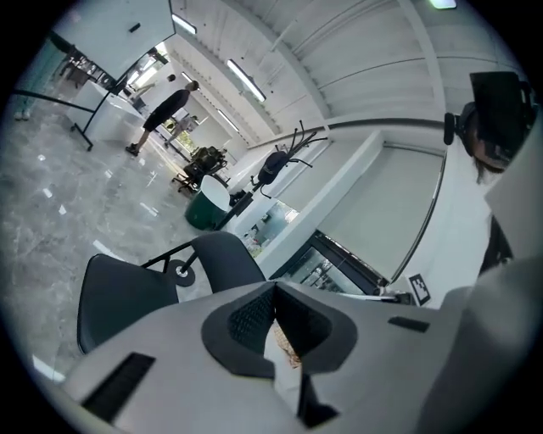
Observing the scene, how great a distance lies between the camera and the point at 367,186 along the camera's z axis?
105.2cm

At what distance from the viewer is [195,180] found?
7.928ft

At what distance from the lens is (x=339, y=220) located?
105.9 cm

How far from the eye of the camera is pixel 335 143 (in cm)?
179.1

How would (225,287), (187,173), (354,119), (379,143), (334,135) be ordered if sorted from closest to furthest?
(225,287), (379,143), (354,119), (334,135), (187,173)

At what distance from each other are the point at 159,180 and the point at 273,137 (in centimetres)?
325.8

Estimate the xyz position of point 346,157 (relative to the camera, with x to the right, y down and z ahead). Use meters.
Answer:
(0.932, -0.782, 1.425)

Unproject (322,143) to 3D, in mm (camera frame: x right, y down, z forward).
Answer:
(808, -1234, 1870)

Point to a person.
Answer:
(165, 111)

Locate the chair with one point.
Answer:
(127, 292)

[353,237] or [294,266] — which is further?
[294,266]

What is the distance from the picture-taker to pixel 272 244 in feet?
3.601

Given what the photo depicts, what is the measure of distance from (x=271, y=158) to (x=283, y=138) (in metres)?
3.036

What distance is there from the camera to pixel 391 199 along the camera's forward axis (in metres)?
0.831

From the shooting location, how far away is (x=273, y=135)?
136.99 inches

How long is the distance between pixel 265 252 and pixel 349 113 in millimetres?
2344

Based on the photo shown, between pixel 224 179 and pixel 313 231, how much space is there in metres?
3.282

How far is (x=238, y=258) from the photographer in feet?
1.493

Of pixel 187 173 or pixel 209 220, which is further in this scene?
pixel 187 173
